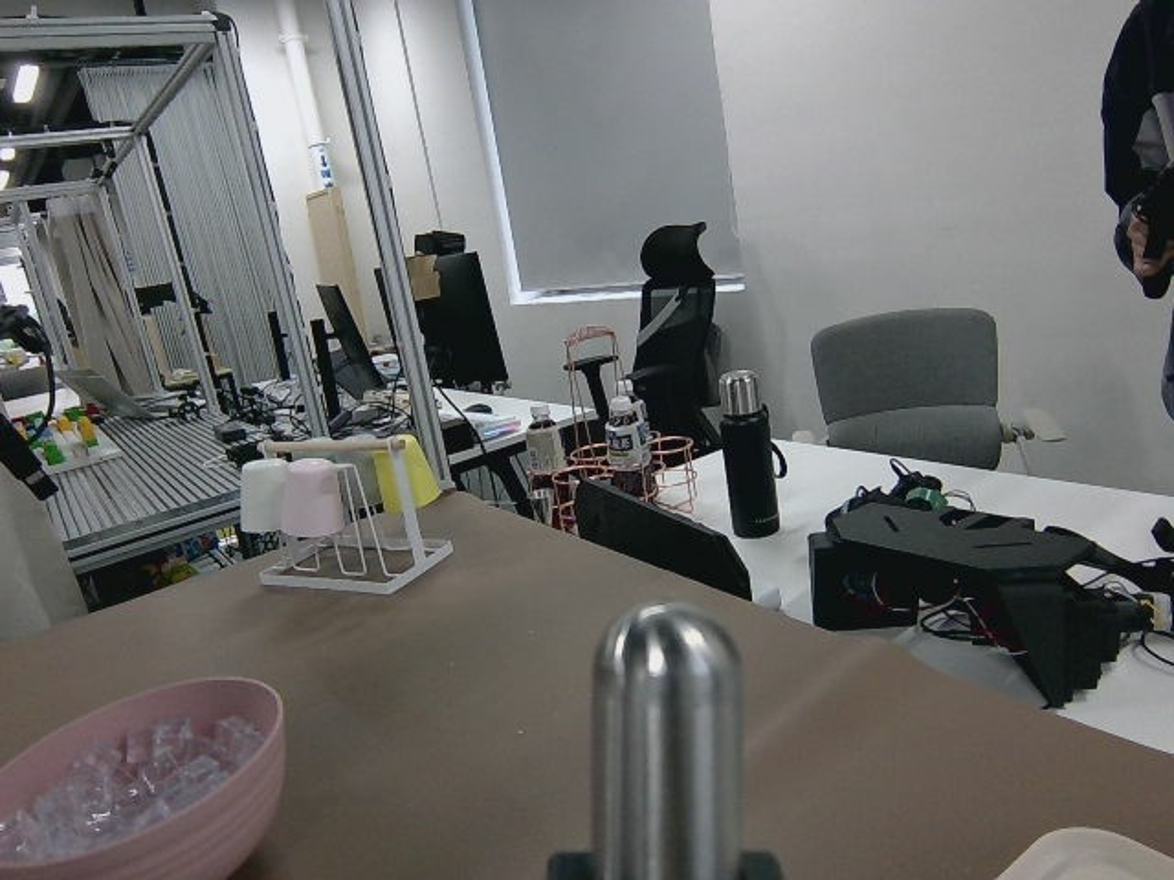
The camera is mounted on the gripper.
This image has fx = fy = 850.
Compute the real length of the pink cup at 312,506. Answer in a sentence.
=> The longest side of the pink cup at 312,506 is approximately 0.094 m.
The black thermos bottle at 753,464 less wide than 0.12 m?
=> yes
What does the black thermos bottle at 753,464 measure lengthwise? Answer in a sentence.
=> End to end, the black thermos bottle at 753,464 spans about 0.251 m.
